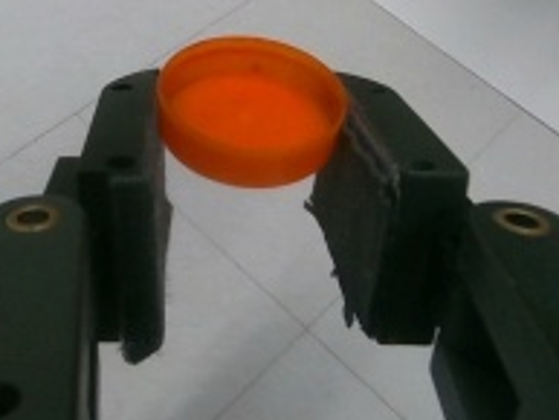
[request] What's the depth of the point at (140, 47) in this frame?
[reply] Roughly 0.200 meters.
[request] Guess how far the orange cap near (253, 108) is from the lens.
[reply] Roughly 0.111 meters.
